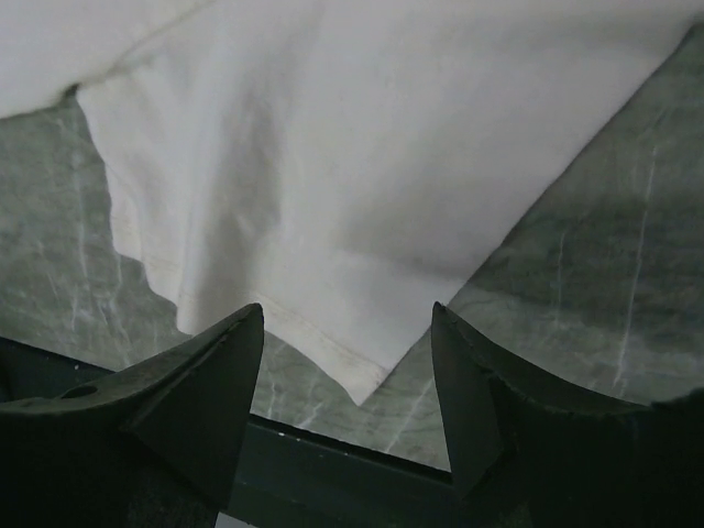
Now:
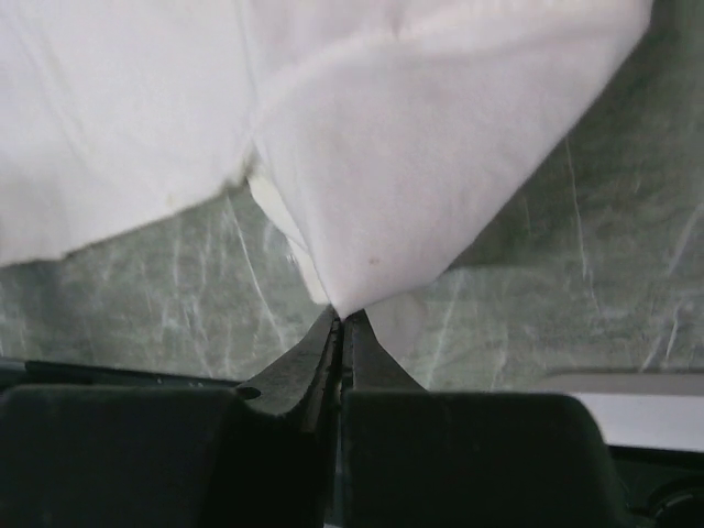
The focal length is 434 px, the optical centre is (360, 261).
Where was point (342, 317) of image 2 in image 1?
on the gripper
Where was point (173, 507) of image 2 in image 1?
on the gripper
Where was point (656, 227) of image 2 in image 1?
out of view
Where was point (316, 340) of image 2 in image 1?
on the gripper
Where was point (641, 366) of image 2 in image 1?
hidden
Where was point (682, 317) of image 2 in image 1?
out of view
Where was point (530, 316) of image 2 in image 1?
hidden
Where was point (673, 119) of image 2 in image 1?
out of view
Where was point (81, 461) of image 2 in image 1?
on the gripper
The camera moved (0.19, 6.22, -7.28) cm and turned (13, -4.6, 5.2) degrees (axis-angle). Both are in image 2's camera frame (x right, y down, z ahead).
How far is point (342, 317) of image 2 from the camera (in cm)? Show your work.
Same point in image 1: it moves with the camera, so can't triangulate
Estimated depth: about 13.0 cm
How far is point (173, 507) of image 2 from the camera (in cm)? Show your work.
Same point in image 1: it moves with the camera, so can't triangulate
Estimated depth: about 2.9 cm
